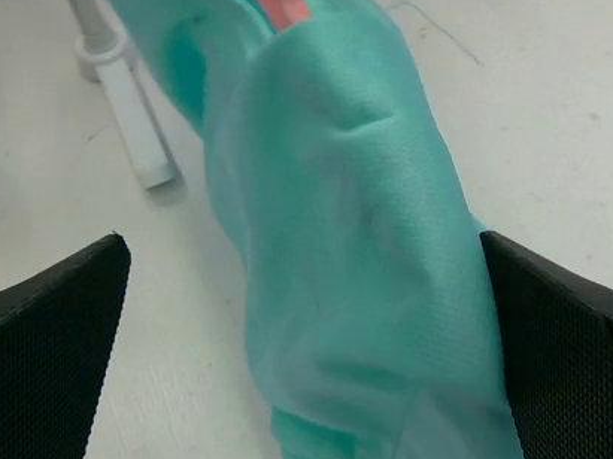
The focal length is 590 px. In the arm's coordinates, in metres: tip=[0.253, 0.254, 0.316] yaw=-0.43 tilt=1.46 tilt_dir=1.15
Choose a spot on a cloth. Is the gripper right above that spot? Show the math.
Cloth: pixel (373, 343)
Spot straight below the gripper: (341, 433)
Offset right in the picture ≈ 0.017 m
Offset up in the picture ≈ -0.024 m, ignoring height (the point only appears above the landing spot because of the viewpoint)
Picture right, in the arm's axes = (cos(yaw), sin(yaw)) = (cos(-0.43), sin(-0.43)) = (0.909, -0.417)
Picture up, in the arm's axes = (-sin(yaw), cos(yaw)) = (0.417, 0.909)
Move = offset right × picture right + offset up × picture up = 0.017 × (0.909, -0.417) + (-0.024) × (0.417, 0.909) = (0.005, -0.029) m
Target = tip + move = (0.253, 0.254) + (0.005, -0.029) = (0.258, 0.225) m
Distance to move = √(0.005² + (-0.029)²) = 0.029 m
Lined up (within 0.02 m)? 0.029 ≥ 0.02, so no
